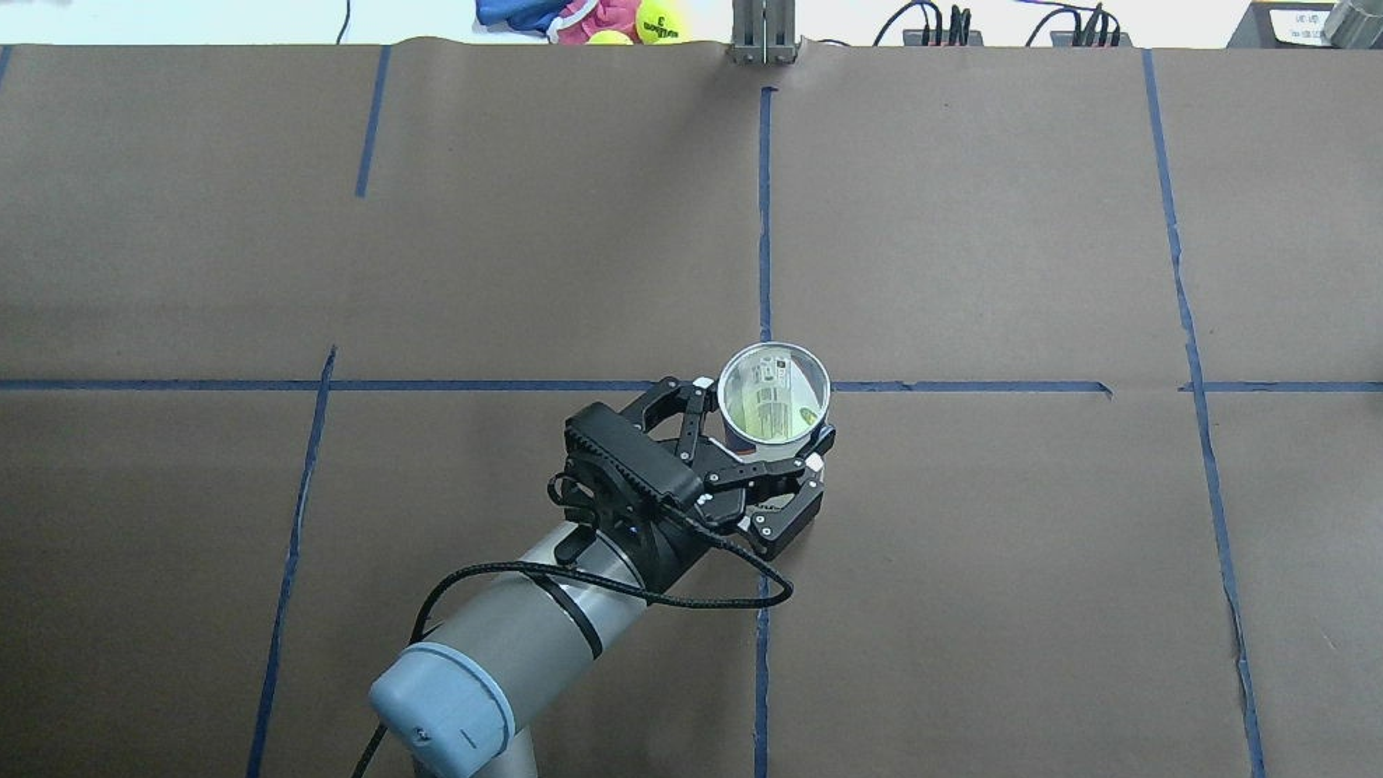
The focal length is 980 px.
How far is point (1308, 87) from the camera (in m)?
1.025
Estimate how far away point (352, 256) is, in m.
0.939
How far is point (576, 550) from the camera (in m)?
0.567
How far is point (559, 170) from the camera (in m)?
0.981
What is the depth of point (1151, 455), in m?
0.878
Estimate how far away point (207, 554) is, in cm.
83.4
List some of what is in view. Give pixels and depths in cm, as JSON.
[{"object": "spare tennis ball on desk", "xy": [655, 21], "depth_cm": 112.0}, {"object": "small metal cup", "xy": [1347, 28], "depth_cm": 107.7}, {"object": "aluminium frame post", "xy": [763, 34], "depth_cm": 99.3}]
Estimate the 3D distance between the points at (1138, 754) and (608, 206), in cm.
70.0
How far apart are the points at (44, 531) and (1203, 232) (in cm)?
109.3
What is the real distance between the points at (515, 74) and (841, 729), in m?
0.748
